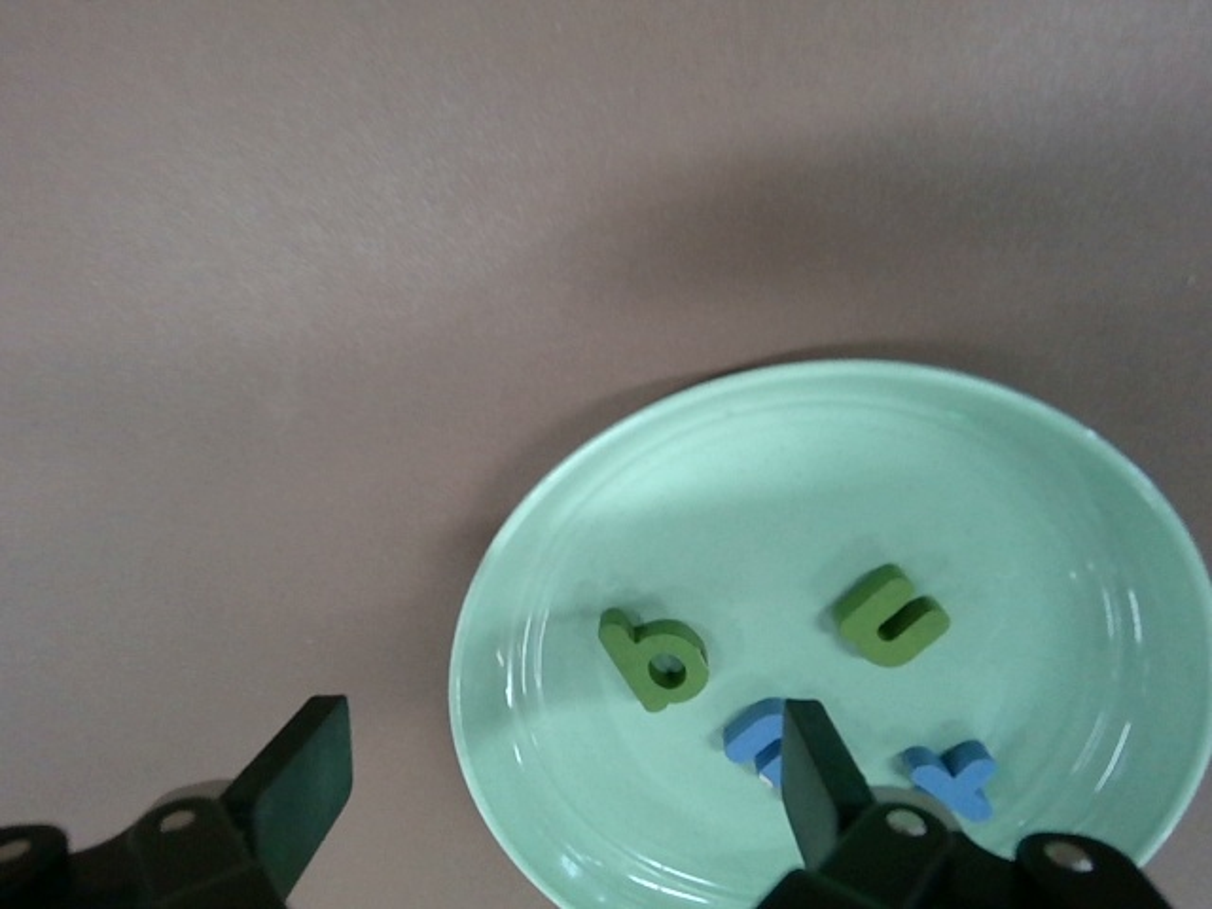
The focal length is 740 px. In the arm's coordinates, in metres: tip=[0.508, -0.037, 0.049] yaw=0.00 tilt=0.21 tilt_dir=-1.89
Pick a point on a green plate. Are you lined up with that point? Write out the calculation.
Green plate: pixel (730, 510)
Spot straight below the gripper: (588, 622)
Gap right in the picture ≈ 0.040 m
Gap up in the picture ≈ 0.035 m
Picture right, in the arm's axes = (cos(yaw), sin(yaw)) = (cos(0.00), sin(0.00)) = (1.000, 0.000)
Picture up, in the arm's axes = (-sin(yaw), cos(yaw)) = (0.000, 1.000)
Move = gap right × picture right + gap up × picture up = 0.040 × (1.000, 0.000) + 0.035 × (0.000, 1.000) = (0.040, 0.035) m
Goal = tip + move = (0.508, -0.037) + (0.040, 0.035) = (0.548, -0.002) m
Length of the move = √(0.040² + 0.035²) = 0.053 m
Lined up (within 0.02 m)? 0.053 ≥ 0.02, so no
